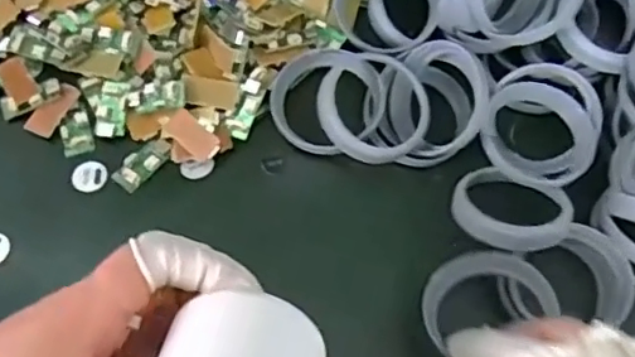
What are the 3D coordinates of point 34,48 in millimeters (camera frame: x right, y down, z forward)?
(-153, -70, 387)

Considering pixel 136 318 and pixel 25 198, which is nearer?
pixel 136 318

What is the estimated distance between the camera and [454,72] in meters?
0.391

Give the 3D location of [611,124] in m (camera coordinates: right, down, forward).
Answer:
(0.160, -0.029, 0.384)

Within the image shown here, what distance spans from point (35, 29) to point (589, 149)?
1.003ft

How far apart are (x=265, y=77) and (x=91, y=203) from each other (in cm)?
11.3

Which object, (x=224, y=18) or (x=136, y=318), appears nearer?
(x=136, y=318)

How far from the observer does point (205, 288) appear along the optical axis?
257 mm

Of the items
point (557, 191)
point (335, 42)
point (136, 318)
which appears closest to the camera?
point (136, 318)

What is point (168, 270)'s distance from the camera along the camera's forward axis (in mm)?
253

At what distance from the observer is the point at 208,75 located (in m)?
0.393

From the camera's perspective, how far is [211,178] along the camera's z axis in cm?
37.3

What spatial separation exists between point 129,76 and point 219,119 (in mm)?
59

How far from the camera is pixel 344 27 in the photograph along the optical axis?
1.330 ft

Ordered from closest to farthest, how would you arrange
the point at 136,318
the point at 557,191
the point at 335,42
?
1. the point at 136,318
2. the point at 557,191
3. the point at 335,42

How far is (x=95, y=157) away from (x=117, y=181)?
2.0 centimetres

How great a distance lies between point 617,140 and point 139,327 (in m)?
0.266

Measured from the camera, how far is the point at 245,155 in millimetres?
375

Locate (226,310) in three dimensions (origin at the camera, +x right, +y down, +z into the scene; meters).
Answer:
(-0.030, 0.044, 0.237)

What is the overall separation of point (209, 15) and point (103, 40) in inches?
2.38

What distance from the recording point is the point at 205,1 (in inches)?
16.27

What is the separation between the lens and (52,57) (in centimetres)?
38.8

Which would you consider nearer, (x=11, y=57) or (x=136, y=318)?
(x=136, y=318)
